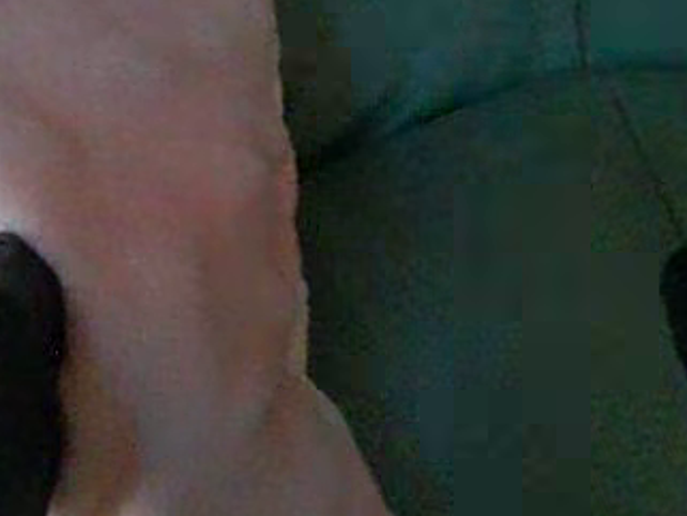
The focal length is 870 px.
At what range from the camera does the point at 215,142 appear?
4.38 inches

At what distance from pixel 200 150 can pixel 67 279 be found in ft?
0.08

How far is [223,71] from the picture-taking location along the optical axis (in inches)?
4.70

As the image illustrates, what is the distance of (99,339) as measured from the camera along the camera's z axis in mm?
96

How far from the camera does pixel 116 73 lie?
0.11m

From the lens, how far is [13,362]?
80 mm

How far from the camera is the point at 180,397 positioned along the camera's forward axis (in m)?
0.10

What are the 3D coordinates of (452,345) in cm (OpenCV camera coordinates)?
(2.1, 1.7, 17.0)

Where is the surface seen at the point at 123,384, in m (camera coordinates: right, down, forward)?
(-0.025, 0.014, 0.096)

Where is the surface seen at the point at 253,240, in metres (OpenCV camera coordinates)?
(-0.011, -0.002, 0.108)

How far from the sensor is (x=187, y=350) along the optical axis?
0.322ft

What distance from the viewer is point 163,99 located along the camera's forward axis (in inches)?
4.38

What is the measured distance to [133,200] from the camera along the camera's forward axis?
10.2cm
